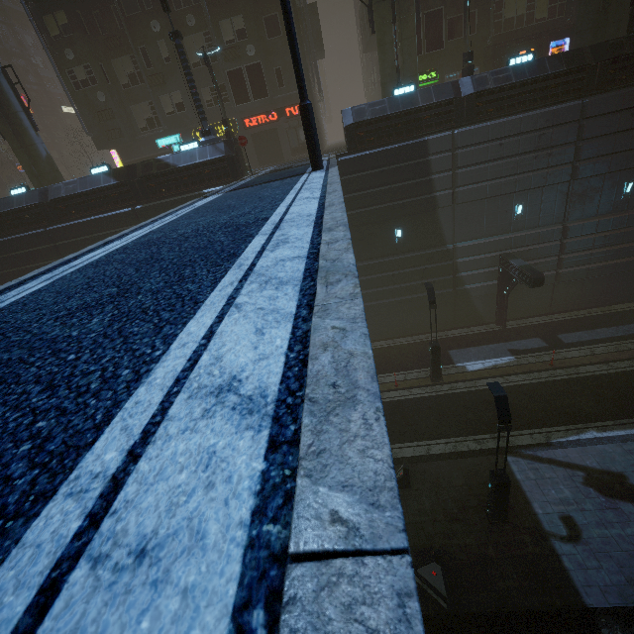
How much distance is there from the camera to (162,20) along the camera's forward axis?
2181 centimetres

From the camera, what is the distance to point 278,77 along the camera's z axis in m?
24.4

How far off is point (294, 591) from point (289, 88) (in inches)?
1191

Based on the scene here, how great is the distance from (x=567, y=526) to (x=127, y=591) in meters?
14.8

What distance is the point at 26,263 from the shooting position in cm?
2039

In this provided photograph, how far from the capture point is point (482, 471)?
12938 mm

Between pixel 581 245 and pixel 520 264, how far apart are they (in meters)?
4.70

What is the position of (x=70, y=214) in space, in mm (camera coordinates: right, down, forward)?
(-15022, -6256, 19344)

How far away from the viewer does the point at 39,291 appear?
3770mm

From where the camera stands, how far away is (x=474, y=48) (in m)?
22.9

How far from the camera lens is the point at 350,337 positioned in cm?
146

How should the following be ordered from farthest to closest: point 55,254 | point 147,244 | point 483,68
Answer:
point 483,68 → point 55,254 → point 147,244

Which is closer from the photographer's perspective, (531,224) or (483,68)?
(531,224)

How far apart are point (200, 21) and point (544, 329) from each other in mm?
31729

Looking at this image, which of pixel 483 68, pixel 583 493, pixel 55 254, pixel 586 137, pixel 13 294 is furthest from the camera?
pixel 483 68

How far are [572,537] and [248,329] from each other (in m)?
14.3

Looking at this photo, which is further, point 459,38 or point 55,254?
point 459,38

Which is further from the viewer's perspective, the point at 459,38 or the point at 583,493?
the point at 459,38

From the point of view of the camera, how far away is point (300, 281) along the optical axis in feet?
7.63

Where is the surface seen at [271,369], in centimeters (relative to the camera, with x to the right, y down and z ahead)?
(-21, 24, 146)

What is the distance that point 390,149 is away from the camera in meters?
16.4

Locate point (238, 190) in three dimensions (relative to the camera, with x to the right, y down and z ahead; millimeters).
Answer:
(-2581, -4140, 10391)

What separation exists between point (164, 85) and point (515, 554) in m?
33.5
